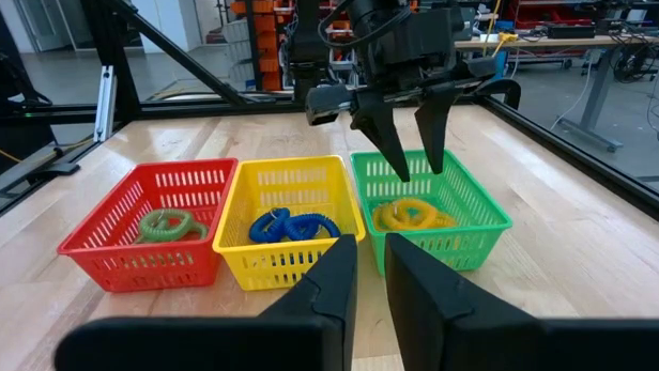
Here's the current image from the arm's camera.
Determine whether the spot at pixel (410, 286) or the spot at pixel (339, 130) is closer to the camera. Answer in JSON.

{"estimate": "spot at pixel (410, 286)"}

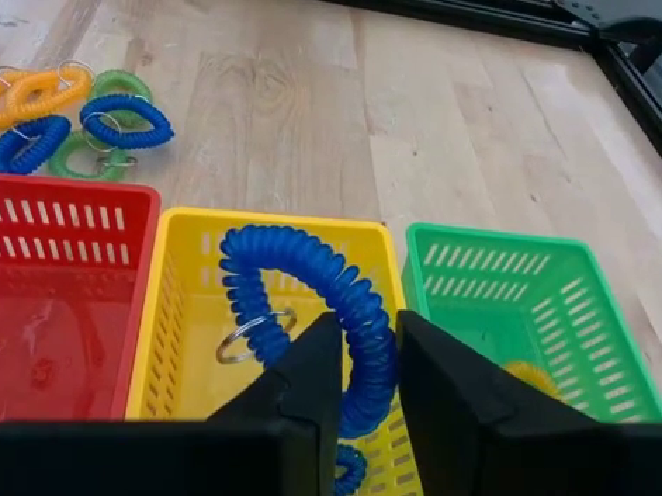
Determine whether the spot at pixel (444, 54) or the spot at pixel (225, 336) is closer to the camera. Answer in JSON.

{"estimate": "spot at pixel (225, 336)"}

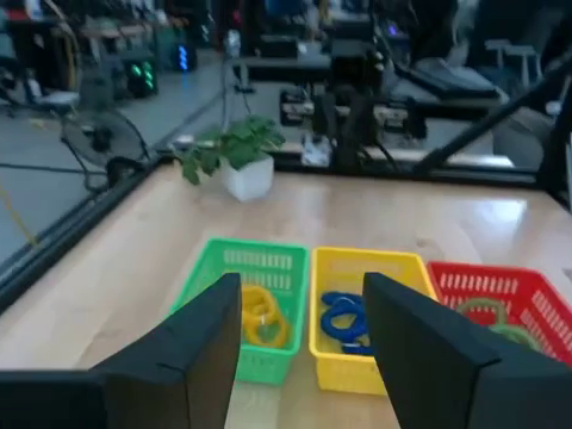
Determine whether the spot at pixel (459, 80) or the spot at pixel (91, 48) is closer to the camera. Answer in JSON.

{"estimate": "spot at pixel (459, 80)"}

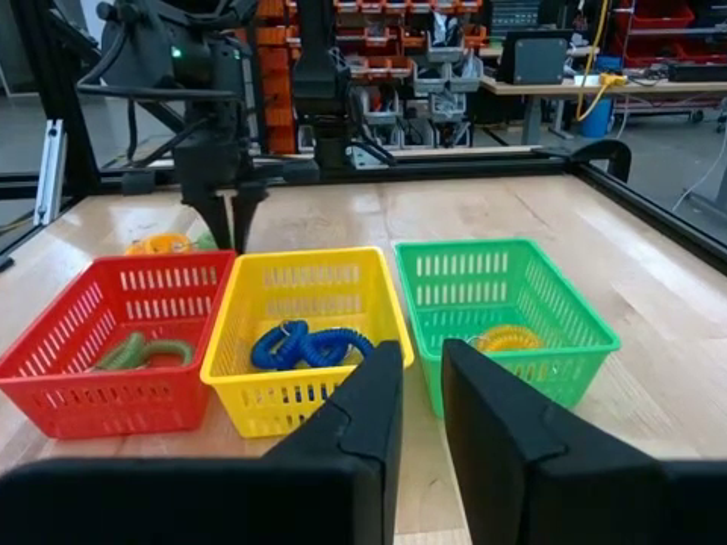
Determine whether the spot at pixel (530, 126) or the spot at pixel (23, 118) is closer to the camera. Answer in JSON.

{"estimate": "spot at pixel (530, 126)"}

